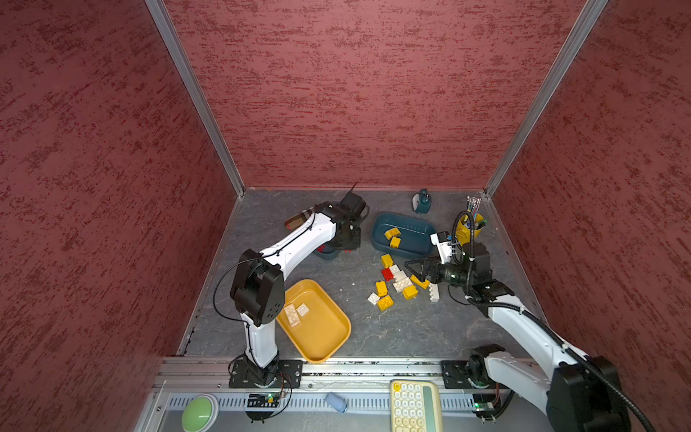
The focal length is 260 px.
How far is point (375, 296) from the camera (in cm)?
90.1
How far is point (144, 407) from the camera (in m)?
0.708
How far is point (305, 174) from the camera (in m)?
1.221
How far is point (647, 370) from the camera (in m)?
0.598
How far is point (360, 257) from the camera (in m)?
1.012
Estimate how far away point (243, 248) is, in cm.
103.7
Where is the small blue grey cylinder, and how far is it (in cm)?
(339, 404), 67.2 cm
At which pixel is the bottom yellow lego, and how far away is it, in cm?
(384, 303), 88.8 cm
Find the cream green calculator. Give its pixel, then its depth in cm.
(416, 405), 68.7 cm
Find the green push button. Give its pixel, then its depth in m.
(201, 409), 0.685 m
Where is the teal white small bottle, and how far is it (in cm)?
(421, 201), 110.3 cm
